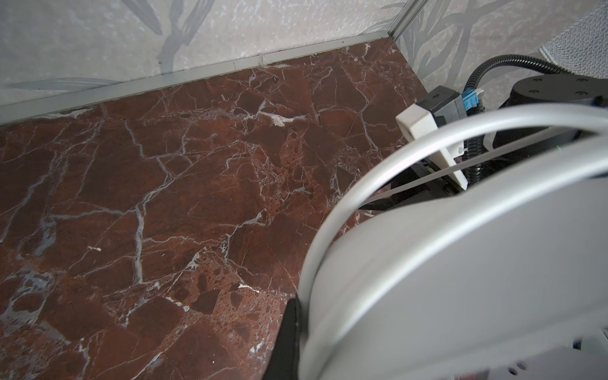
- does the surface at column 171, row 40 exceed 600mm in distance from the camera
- No.
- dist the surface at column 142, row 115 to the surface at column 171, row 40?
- About 109mm.
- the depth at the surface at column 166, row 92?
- About 305mm.
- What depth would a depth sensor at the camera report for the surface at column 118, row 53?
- About 276mm.
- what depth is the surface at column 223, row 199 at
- About 292mm.
